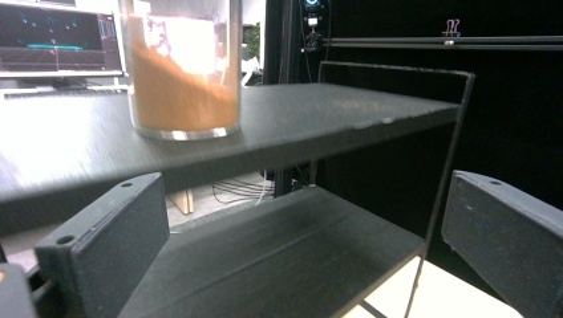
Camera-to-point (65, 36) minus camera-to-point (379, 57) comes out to 28 cm.
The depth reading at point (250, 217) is 38 cm.
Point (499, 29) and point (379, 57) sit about 41 cm from each other.
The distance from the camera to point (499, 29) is 91 cm.
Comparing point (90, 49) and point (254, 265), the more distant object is point (90, 49).
